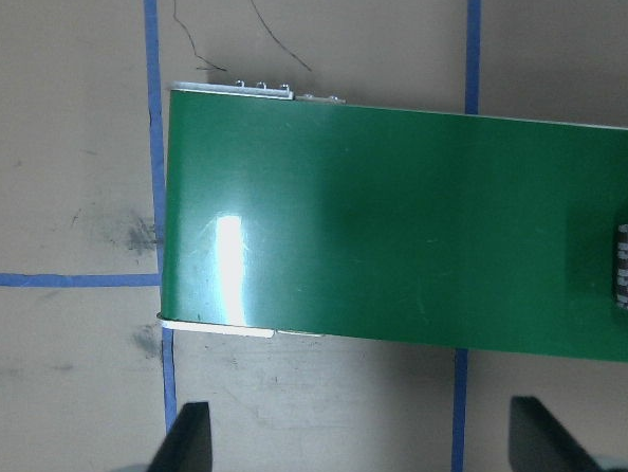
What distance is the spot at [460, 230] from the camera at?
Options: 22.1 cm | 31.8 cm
31.8 cm
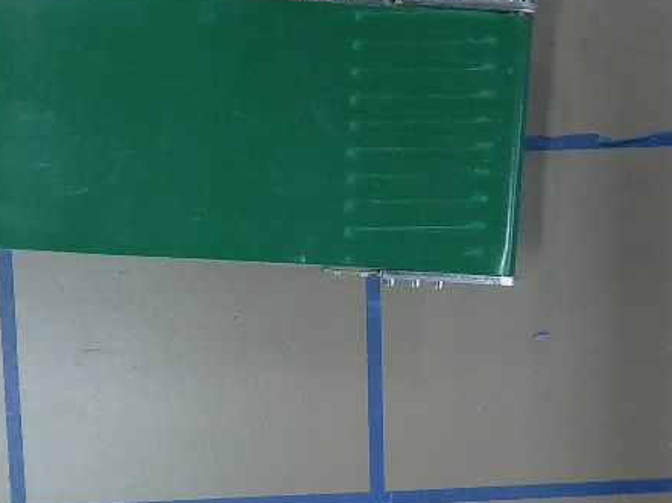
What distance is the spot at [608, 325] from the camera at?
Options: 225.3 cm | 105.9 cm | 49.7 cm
49.7 cm
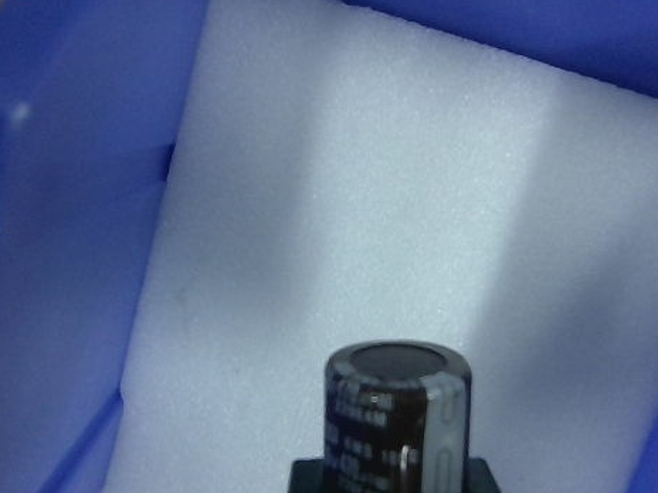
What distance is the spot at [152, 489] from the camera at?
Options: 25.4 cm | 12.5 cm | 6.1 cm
25.4 cm
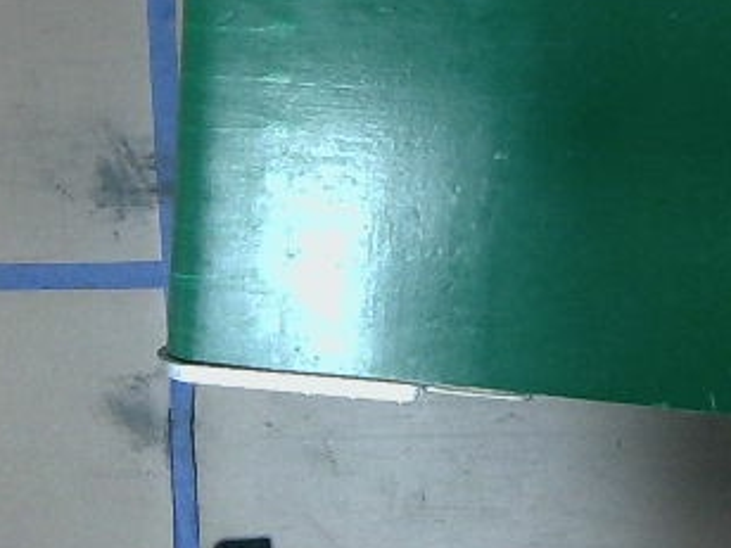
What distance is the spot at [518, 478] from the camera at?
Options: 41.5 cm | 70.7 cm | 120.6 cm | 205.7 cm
41.5 cm
